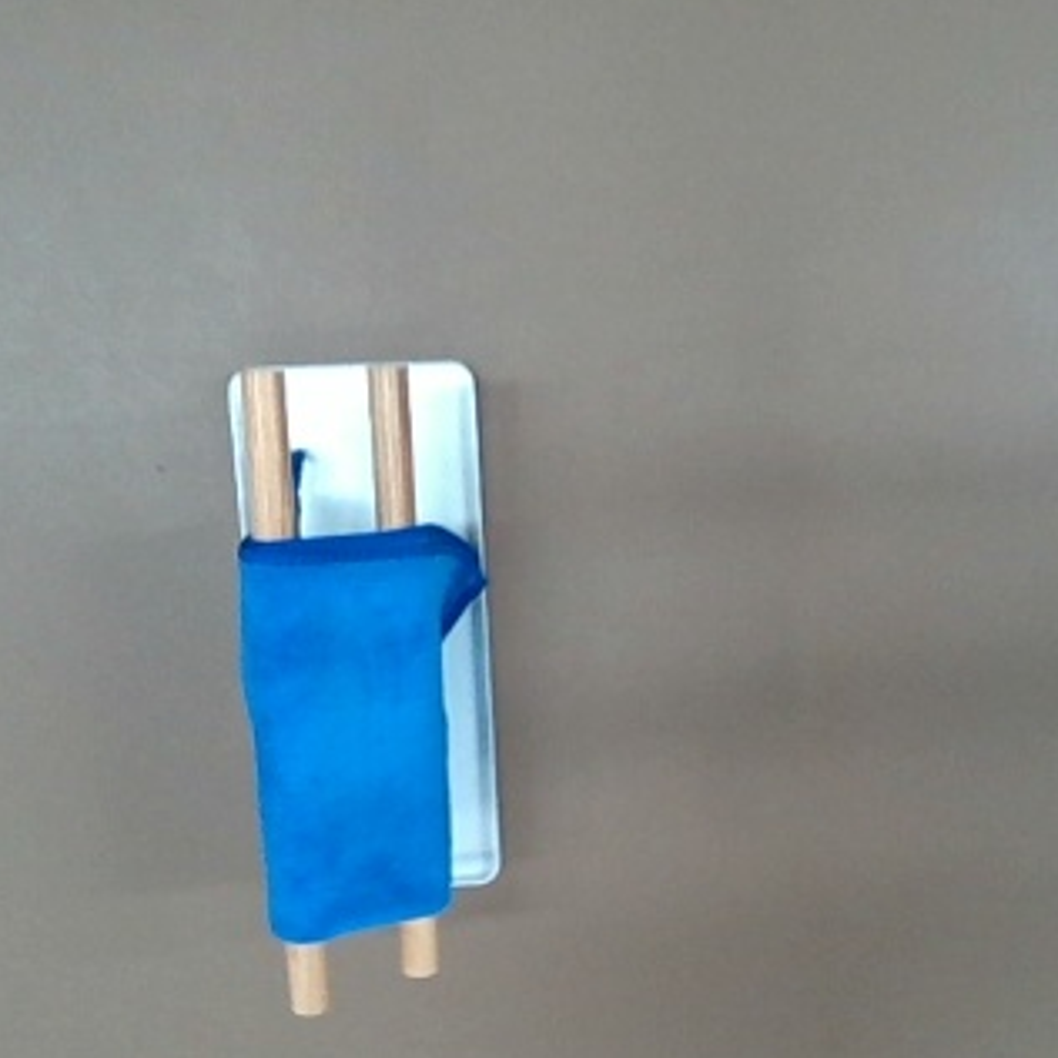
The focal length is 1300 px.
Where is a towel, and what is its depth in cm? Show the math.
Position in the image: (346, 617)
Opposite edges: (363, 534), (363, 929)
Apparent span = 929 − 534 = 395 px
True span ≈ 15.1 cm
Distance = focal length × true span ÷ apparent span = 1300 × 15.1 ÷ 395 = 49.7 cm
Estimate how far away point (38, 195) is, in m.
0.55
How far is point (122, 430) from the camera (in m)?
0.57
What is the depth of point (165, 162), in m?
0.56
